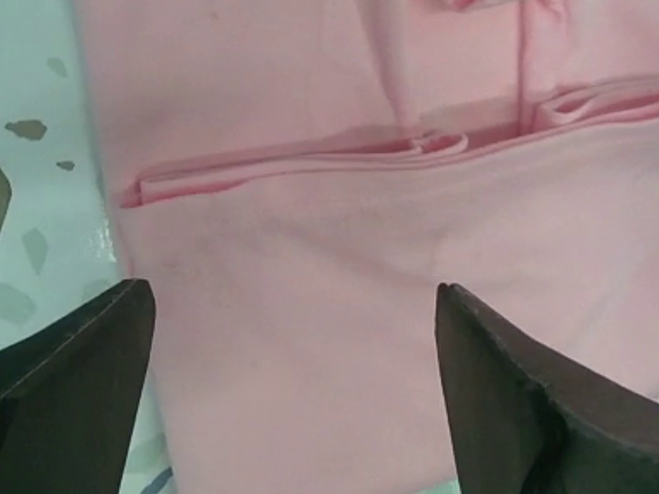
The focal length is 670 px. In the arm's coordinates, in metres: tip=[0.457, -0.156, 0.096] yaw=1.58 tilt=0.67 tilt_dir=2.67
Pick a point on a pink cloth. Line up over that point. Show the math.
Pink cloth: at (389, 2)
Spot straight below the gripper: (211, 194)
Error right in the picture ≈ 0.066 m
Error up in the picture ≈ 0.064 m
Picture right, in the arm's axes = (cos(yaw), sin(yaw)) = (cos(1.58), sin(1.58)) = (-0.009, 1.000)
Picture up, in the arm's axes = (-sin(yaw), cos(yaw)) = (-1.000, -0.009)
Move = error right × picture right + error up × picture up = 0.066 × (-0.009, 1.000) + 0.064 × (-1.000, -0.009) = (-0.065, 0.065) m
New position = tip + move = (0.457, -0.156) + (-0.065, 0.065) = (0.392, -0.091) m
Distance to move = √((-0.065)² + 0.065²) = 0.092 m
Lined up already (within 0.02 m)? 0.092 ≥ 0.02, so no
